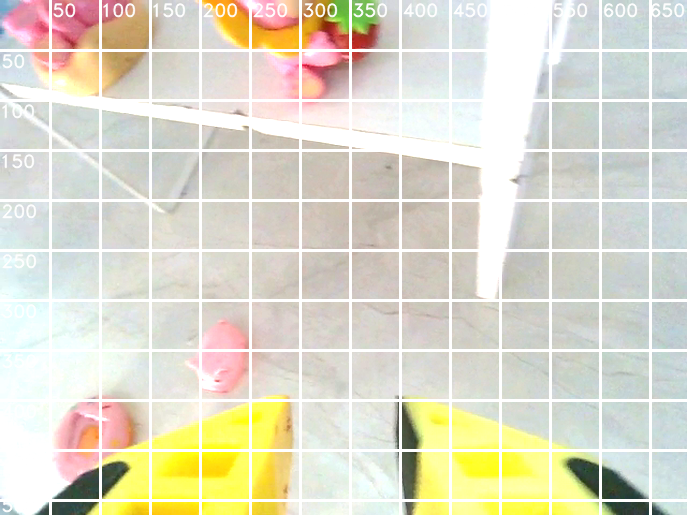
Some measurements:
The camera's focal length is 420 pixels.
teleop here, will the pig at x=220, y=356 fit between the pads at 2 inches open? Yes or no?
Yes
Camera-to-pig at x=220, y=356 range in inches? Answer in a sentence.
I'd say 11.5 inches.
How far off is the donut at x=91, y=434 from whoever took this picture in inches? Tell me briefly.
12.0 inches.
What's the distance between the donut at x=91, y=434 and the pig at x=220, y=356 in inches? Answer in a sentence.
It's about 4.6 inches.
